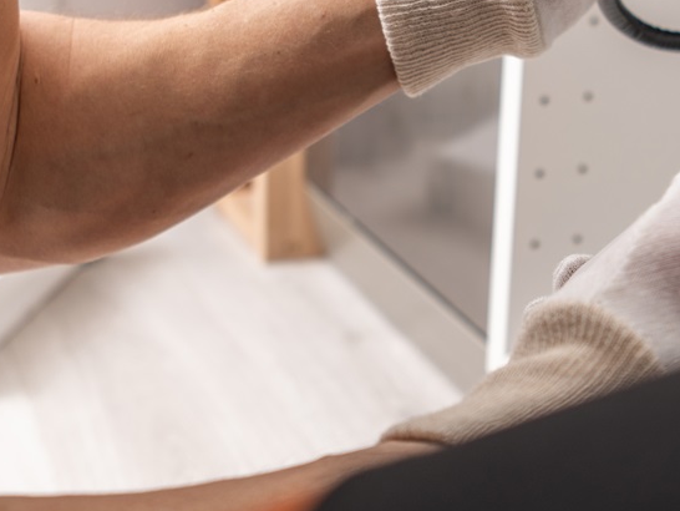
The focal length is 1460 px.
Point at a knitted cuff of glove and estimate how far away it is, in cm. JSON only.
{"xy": [543, 374], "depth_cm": 45.0}
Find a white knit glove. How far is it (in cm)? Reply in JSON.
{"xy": [649, 308], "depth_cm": 46.1}
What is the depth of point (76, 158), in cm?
63.6
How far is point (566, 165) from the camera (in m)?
0.893
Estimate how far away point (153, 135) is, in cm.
63.1
